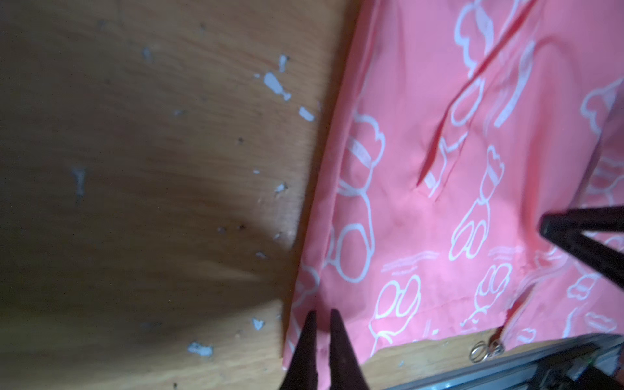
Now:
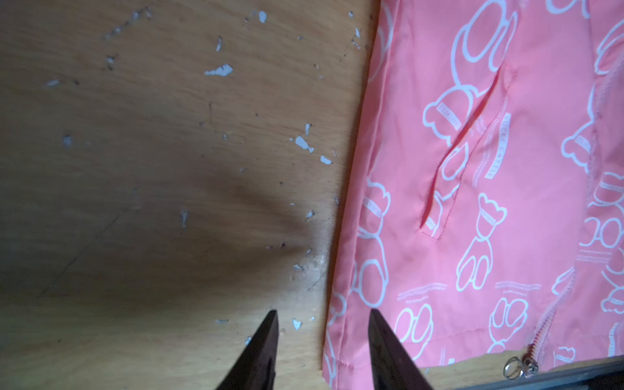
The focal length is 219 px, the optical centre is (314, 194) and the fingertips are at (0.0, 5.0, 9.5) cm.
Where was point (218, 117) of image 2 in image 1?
[134, 18]
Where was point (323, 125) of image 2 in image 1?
[306, 62]
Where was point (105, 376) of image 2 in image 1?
out of view
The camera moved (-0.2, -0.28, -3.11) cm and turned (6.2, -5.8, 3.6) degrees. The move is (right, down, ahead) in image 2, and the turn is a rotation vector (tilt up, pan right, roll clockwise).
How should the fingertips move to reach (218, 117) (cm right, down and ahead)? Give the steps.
Same point in image 1: (134, 18)
Lens distortion: small
Without the rotation = (134, 18) rotated by (-6.2, 5.8, -3.6) degrees = (171, 74)
Disparity in x = 171 − 218 = -47 px
Pixels from centre = 171 − 314 = -143 px
Depth = (focal length × move right − pixels from centre × move ahead) / disparity = (219 × (-0.2) − (-143) × (-3.11)) / (-47) = (-43.8 − 444.73) / (-47) = -488.53 / (-47) = 10.4 cm
Right of the camera ≈ -4.6 cm
Down from the camera ≈ -3.4 cm
Offset = (right, down, depth) − fingertips = (-4.6, -3.4, 10.4) − (0.0, 5.0, 9.5) = (-4.6, -8.4, 0.9) cm
Between the fingers? no
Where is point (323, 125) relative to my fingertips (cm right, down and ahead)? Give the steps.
Same point in image 1: (306, 62)
Lens distortion: small
Without the rotation = (306, 62) rotated by (-6.2, 5.8, -3.6) degrees = (321, 93)
Disparity in y = 93 − 125 = -32 px
Pixels from centre = 93 − 194 = -101 px
Depth = (focal length × move down − pixels from centre × move ahead) / disparity = (219 × (-0.28) − (-101) × (-3.11)) / (-32) = (-61.32 − 314.11) / (-32) = -375.43 / (-32) = 11.7 cm
Right of the camera ≈ 0.5 cm
Down from the camera ≈ -3.4 cm
Offset = (right, down, depth) − fingertips = (0.5, -3.4, 11.7) − (0.0, 5.0, 9.5) = (0.5, -8.4, 2.2) cm
Between the fingers? no
